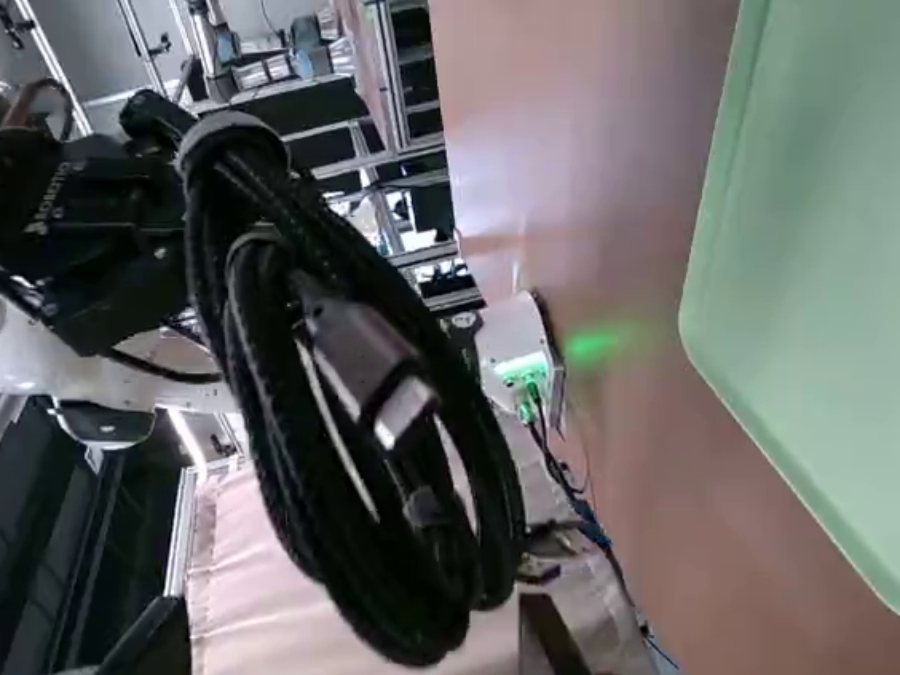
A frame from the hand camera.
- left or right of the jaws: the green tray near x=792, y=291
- My answer: right.
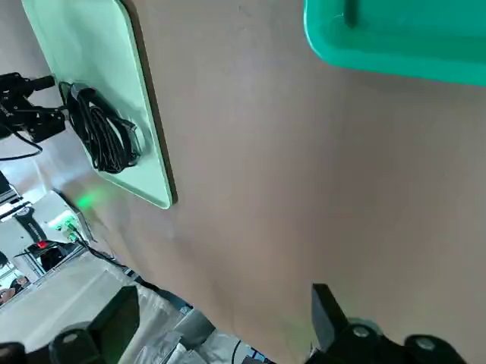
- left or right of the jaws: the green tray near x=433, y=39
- My answer: right.
